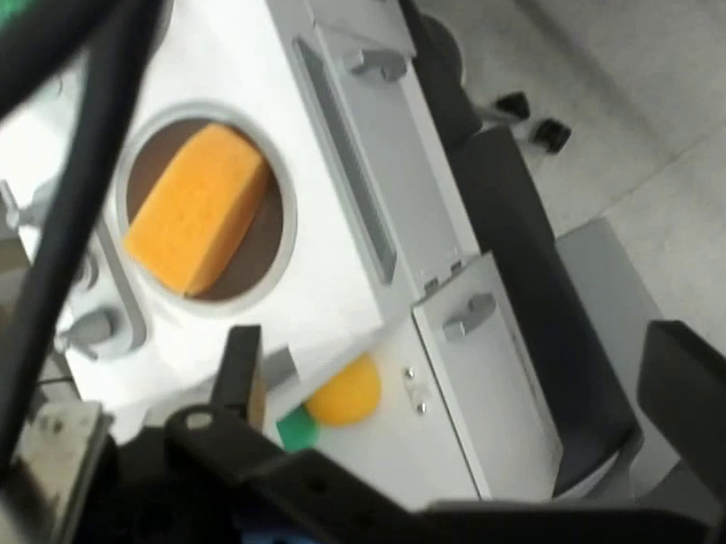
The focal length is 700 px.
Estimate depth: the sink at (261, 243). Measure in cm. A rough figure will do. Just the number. 52
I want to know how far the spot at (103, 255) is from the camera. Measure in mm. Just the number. 569
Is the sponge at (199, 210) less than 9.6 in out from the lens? no
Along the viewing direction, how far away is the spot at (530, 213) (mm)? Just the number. 853
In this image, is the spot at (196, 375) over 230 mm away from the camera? yes
